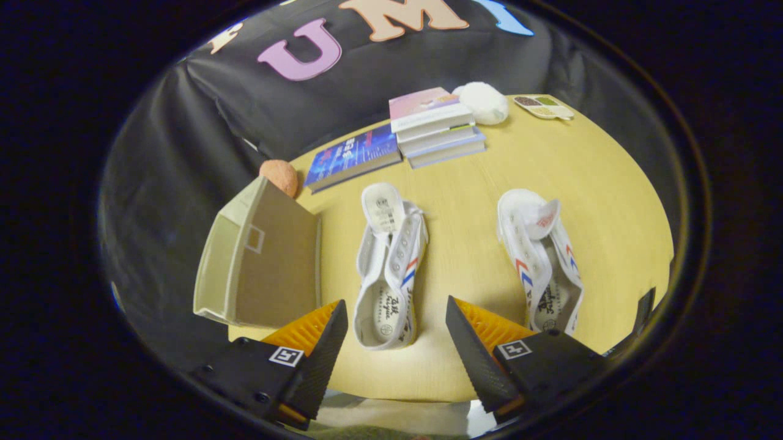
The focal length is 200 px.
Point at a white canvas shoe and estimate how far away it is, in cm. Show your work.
Pixel: (384, 267)
Edge pixels: (357, 265), (415, 268)
Apparent span = sqrt((415 - 357)**2 + (268 - 265)**2) = 58 px
Physical span ~ 6.4 cm
Depth = focal length * physical span / apparent span = 200 * 6.4 / 58 = 22.1 cm
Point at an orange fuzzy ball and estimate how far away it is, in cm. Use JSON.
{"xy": [278, 172], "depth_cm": 48.3}
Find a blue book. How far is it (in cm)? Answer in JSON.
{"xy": [368, 151], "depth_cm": 43.2}
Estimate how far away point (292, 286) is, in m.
0.26
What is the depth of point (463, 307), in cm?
12.2
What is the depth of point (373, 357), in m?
0.22
